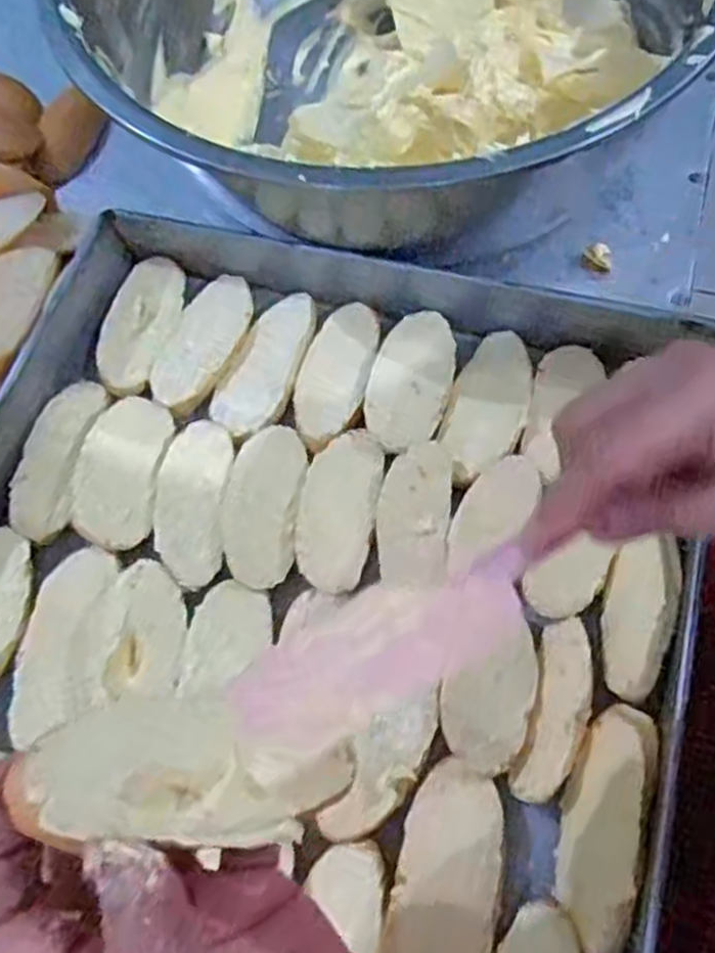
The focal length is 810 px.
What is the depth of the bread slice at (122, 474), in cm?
42.6
